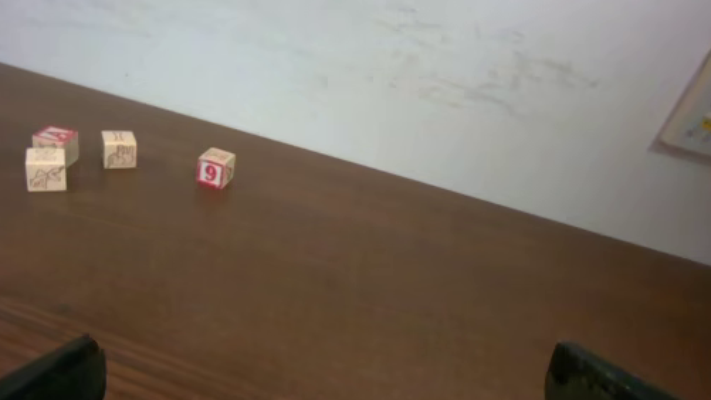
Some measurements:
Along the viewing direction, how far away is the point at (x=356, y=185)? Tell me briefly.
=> 580 millimeters from the camera.
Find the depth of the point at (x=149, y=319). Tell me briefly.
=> Somewhere near 309 millimeters.
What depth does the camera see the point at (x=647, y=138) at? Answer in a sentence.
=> Its depth is about 585 millimeters.
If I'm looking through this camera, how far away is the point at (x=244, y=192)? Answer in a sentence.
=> Its depth is about 492 millimeters.
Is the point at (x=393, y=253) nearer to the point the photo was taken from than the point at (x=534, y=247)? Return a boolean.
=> True
